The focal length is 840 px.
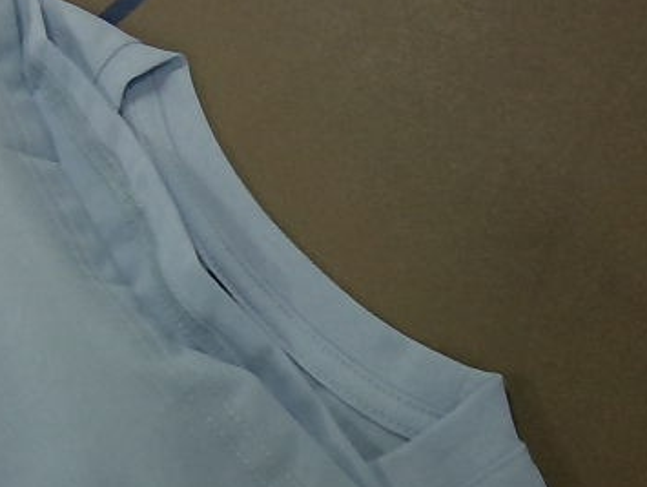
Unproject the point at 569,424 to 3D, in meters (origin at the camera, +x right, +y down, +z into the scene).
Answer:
(0.063, 0.046, 0.218)

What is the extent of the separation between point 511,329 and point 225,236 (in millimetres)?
95

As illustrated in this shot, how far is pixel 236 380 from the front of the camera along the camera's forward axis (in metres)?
0.248

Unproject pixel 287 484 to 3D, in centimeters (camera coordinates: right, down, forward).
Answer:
(-1.0, 6.8, 23.3)

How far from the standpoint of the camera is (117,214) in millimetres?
289

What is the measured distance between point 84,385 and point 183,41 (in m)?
0.129

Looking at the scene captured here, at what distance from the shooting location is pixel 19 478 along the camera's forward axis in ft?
0.857

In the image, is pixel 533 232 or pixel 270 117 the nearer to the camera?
pixel 533 232

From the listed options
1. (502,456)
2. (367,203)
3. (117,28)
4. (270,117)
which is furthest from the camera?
(117,28)

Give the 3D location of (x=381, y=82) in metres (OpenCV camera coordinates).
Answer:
(0.018, -0.050, 0.273)

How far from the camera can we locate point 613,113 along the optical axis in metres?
0.244

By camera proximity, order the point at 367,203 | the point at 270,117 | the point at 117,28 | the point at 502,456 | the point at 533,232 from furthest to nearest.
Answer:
the point at 117,28 → the point at 270,117 → the point at 367,203 → the point at 533,232 → the point at 502,456

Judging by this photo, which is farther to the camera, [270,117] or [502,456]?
[270,117]

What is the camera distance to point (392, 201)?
10.12 inches

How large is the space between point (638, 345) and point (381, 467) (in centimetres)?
7.3

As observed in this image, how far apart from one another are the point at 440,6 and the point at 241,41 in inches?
2.72

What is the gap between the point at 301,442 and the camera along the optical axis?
0.237 meters

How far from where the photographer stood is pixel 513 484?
215mm

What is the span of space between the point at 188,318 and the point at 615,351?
12.5 cm

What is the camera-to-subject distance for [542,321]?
9.05 inches

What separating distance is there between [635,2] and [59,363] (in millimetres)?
207

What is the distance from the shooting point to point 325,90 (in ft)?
0.917

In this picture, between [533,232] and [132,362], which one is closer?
[533,232]
